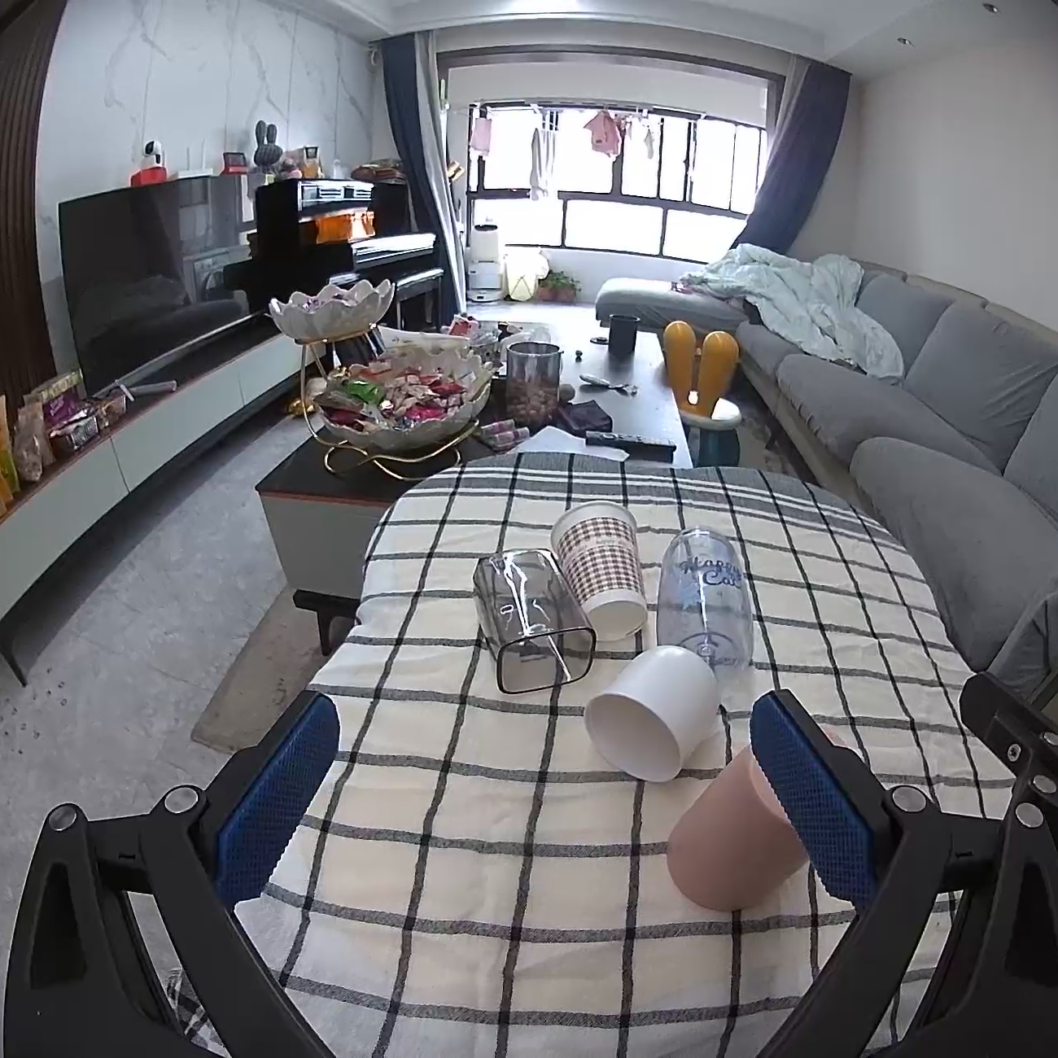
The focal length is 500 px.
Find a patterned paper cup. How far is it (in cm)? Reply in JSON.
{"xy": [592, 541], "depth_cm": 38.5}
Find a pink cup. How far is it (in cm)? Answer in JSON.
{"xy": [733, 846], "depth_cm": 18.7}
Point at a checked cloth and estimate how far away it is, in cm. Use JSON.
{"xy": [470, 887], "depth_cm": 22.9}
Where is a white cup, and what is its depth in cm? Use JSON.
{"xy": [652, 718], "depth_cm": 25.7}
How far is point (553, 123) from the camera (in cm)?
314.8
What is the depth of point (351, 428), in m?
0.66
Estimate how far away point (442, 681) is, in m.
0.34
